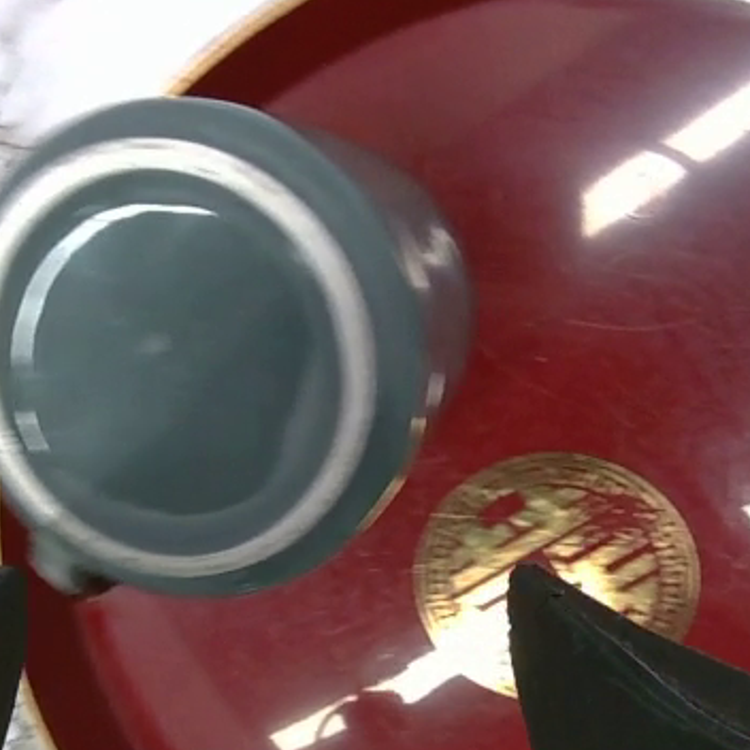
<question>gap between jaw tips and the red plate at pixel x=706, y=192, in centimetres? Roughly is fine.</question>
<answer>13 cm</answer>
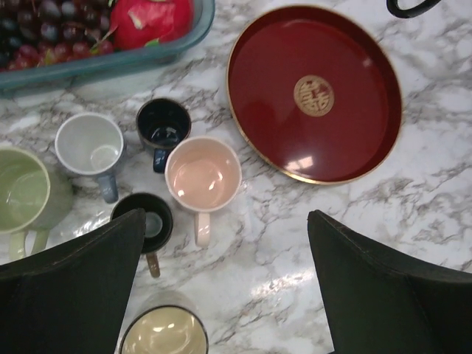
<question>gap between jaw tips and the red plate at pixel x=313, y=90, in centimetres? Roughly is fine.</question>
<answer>39 cm</answer>
